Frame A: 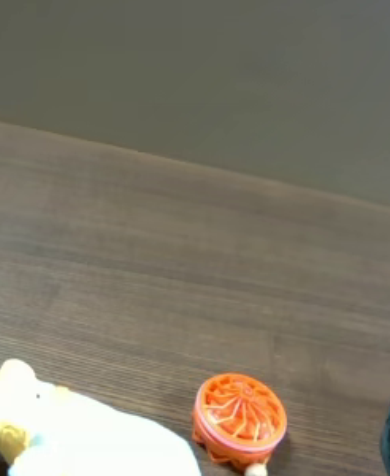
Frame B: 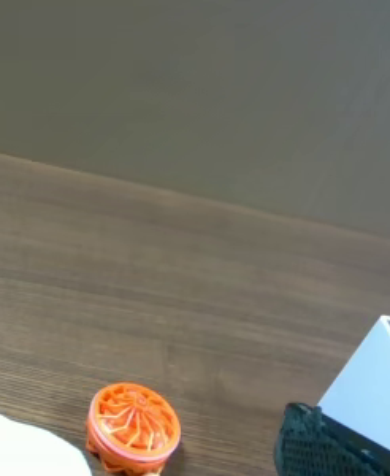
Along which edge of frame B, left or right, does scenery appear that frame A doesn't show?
right
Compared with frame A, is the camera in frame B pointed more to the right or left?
right
